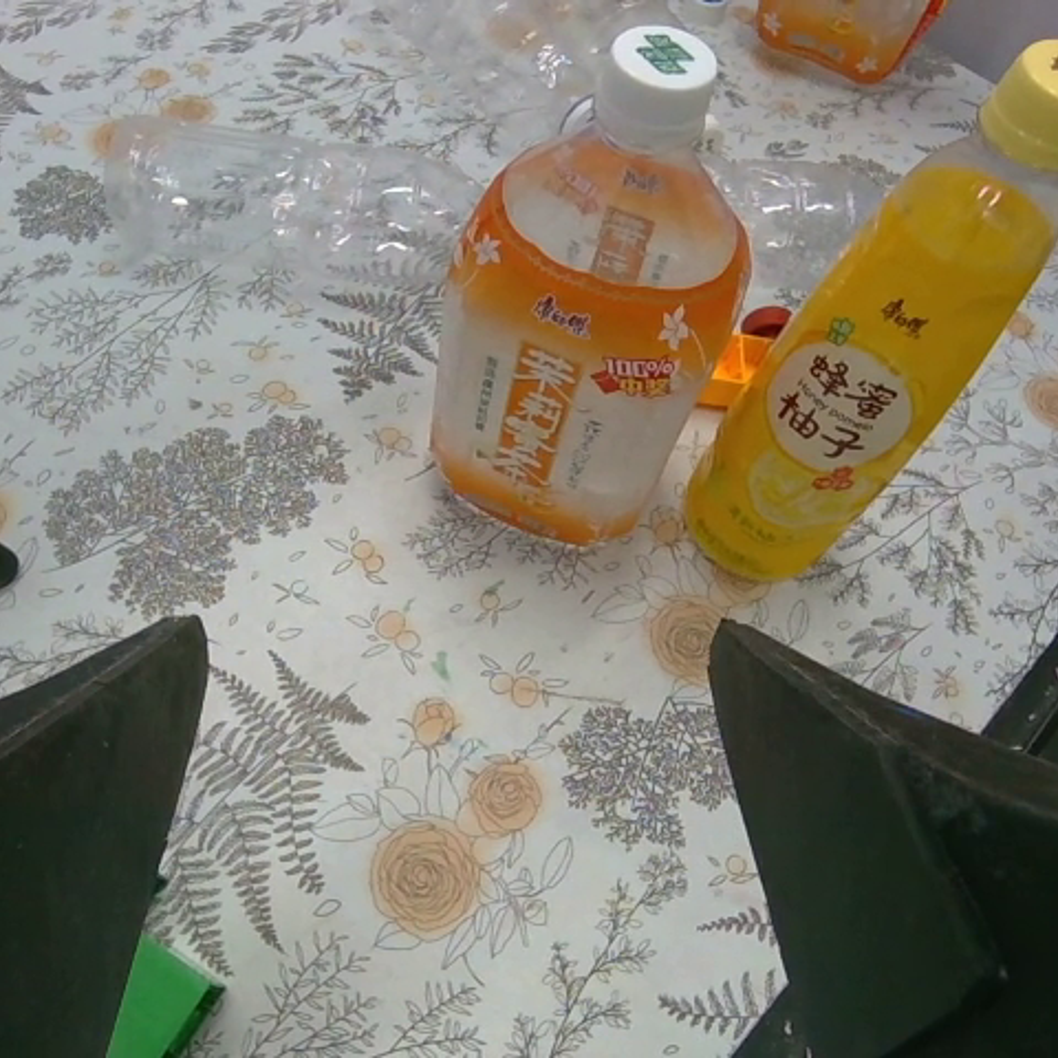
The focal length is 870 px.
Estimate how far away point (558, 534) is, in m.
0.365
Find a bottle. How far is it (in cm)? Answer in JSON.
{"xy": [893, 331], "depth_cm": 26.0}
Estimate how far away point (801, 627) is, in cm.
37.4
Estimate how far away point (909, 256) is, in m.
0.246
